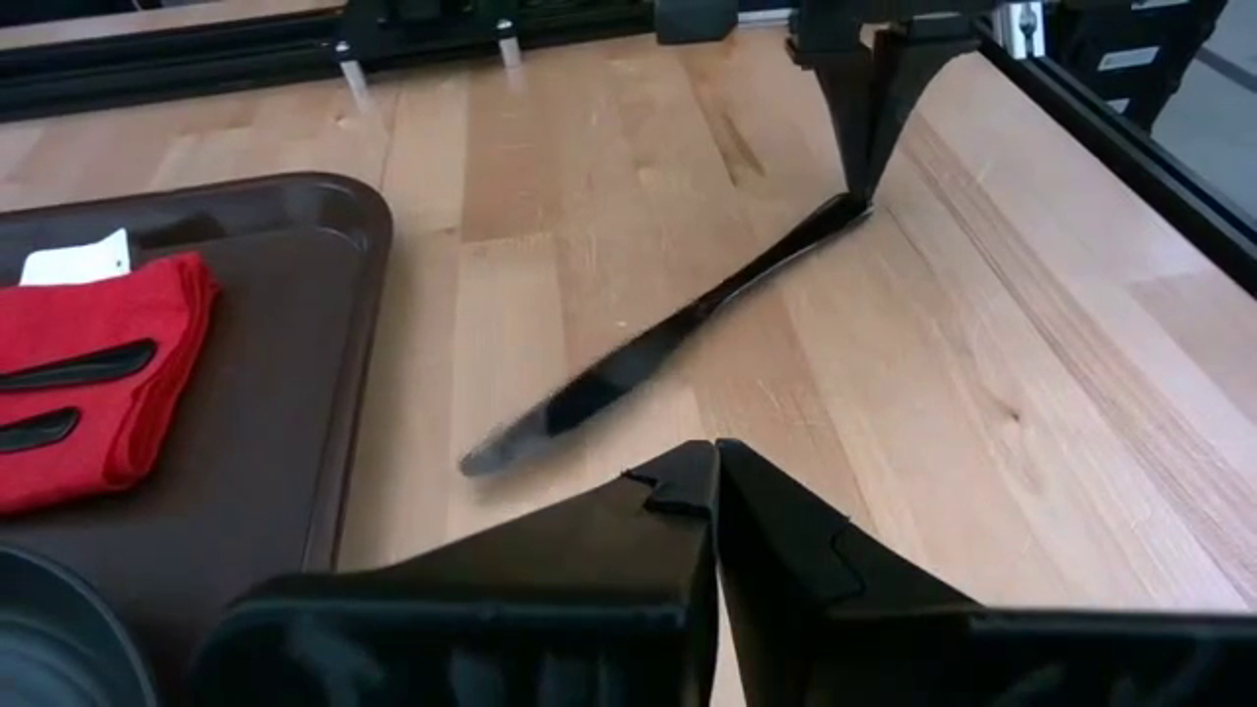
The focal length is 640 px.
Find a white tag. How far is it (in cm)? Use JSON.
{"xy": [99, 262], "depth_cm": 28.7}
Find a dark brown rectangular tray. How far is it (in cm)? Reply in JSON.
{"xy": [228, 521], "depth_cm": 22.1}
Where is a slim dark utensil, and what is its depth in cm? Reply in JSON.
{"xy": [517, 442], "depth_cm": 23.7}
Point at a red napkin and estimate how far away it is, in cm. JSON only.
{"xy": [63, 321], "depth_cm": 27.1}
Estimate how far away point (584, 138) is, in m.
0.369
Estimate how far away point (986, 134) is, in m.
0.348
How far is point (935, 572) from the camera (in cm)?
19.7
